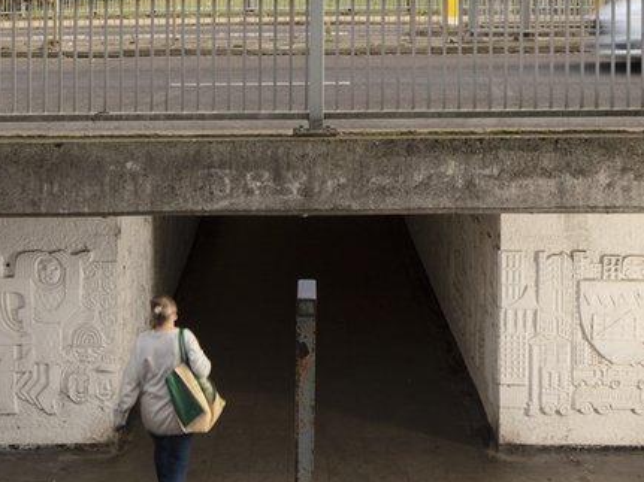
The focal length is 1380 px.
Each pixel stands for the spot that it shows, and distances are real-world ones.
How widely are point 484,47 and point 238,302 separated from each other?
8.23 m

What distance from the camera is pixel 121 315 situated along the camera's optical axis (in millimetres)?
11973

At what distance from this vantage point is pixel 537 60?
33.5 feet

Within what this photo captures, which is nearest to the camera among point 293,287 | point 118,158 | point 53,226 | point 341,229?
point 118,158

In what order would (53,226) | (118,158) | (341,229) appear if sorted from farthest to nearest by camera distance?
(341,229), (53,226), (118,158)

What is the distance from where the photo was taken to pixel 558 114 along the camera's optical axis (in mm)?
10229

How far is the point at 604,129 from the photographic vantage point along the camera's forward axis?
10.4 m

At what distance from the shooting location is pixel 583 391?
39.3 ft

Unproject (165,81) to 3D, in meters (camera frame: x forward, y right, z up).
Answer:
(10.27, -1.17, 1.19)

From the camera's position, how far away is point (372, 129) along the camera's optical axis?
33.9ft

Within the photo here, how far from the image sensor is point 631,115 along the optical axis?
10280 mm

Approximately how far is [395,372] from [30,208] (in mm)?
5653

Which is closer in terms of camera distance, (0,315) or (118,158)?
(118,158)

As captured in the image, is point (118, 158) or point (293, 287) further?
point (293, 287)

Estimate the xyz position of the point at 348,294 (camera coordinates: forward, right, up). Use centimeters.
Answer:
(1832, 36, -71)

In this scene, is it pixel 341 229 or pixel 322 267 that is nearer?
pixel 322 267

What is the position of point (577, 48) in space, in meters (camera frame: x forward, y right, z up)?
(10.21, 1.90, 1.43)

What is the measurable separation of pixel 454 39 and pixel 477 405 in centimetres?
445

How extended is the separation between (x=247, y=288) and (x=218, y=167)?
8800mm

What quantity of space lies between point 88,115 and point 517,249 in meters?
3.94

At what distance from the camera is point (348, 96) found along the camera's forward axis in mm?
10239

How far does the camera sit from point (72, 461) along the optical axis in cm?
1177

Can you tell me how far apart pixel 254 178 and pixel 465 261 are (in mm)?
4908
